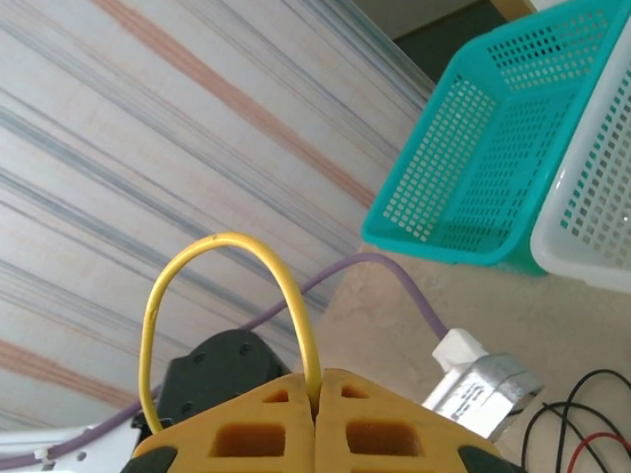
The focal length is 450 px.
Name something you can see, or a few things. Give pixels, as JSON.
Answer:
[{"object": "yellow wire", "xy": [221, 238]}]

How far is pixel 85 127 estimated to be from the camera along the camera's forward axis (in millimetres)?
670

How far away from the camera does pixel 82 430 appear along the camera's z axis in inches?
12.58

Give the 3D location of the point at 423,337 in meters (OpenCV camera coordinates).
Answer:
(0.140, 0.131, 0.586)

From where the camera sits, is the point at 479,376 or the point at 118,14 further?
the point at 118,14

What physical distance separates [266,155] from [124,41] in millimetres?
284

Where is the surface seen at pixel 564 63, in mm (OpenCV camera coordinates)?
(331, -230, 592)

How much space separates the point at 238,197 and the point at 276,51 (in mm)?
262

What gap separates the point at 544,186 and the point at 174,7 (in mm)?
610

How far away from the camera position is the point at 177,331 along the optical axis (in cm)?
76.4

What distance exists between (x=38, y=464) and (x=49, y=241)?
449 millimetres

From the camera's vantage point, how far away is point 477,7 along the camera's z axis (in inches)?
105.65

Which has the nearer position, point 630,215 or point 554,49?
point 630,215

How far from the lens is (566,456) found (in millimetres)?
385

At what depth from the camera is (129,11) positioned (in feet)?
2.221

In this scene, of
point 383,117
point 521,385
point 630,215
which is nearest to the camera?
point 521,385

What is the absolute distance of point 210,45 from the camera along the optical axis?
734mm

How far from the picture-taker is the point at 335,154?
85.6cm
